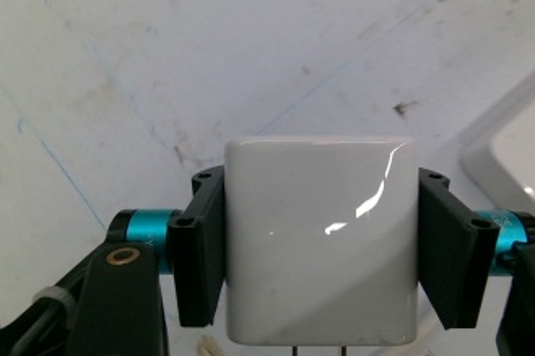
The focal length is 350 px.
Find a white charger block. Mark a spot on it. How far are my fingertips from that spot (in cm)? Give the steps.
Where the fingertips would meet: at (314, 212), depth ≈ 11.4 cm
White charger block: at (321, 192), depth ≈ 8.6 cm
Ahead = object depth − fingertip depth = 8.6 − 11.4 = -2.8 cm
Right of the fingertips ≈ -0.1 cm
Down from the fingertips ≈ -0.6 cm
Total distance = √(ahead² + right² + down²) = √((-2.8)² + (-0.1)² + (-0.6)²) = 2.9 cm
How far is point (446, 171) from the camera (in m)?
0.192
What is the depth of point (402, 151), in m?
0.086
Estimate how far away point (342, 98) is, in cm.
20.0
